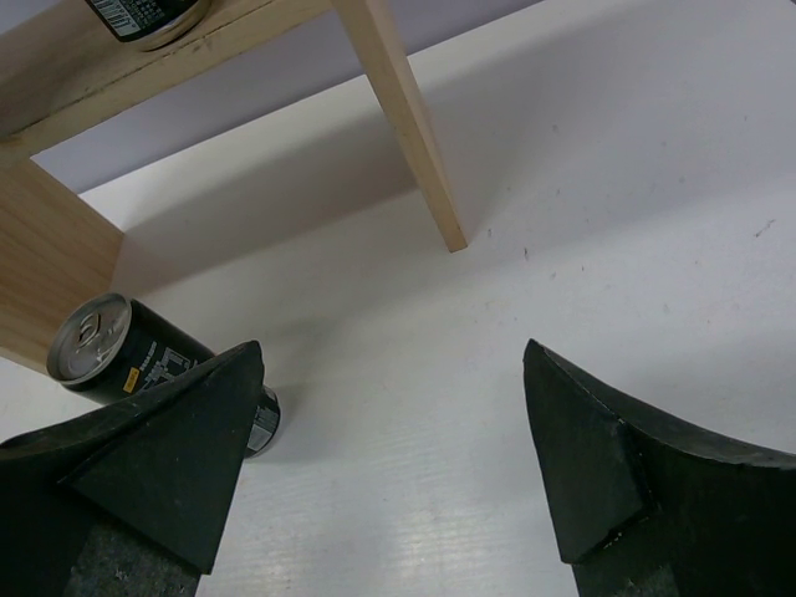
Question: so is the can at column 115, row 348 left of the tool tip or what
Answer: Yes.

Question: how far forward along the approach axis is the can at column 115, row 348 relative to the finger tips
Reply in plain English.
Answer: Measured along the approach axis, the fingertips are short of the can at column 115, row 348 by 5cm.

